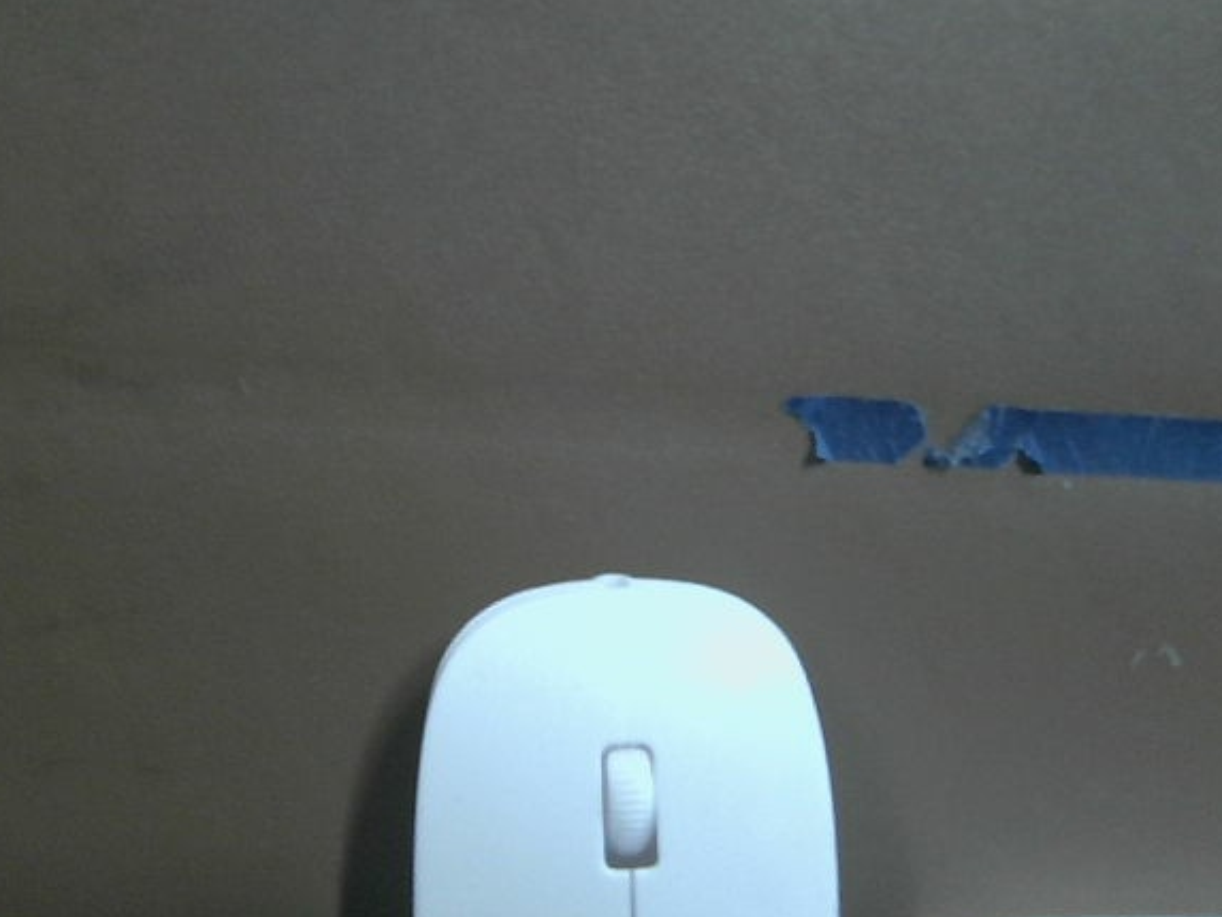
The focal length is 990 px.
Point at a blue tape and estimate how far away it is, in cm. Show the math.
Location: (862, 429)
Endpoints: (806, 427), (925, 433)
Size in pixels = sqrt((925 - 806)**2 + (433 - 427)**2) = 119 px
Actual size ~ 1.9 cm
Distance from the camera = focal length * actual size / size in pixels = 990 * 1.9 / 119 = 15.8 cm
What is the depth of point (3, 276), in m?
0.14
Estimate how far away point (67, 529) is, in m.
0.15
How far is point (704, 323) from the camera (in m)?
0.15
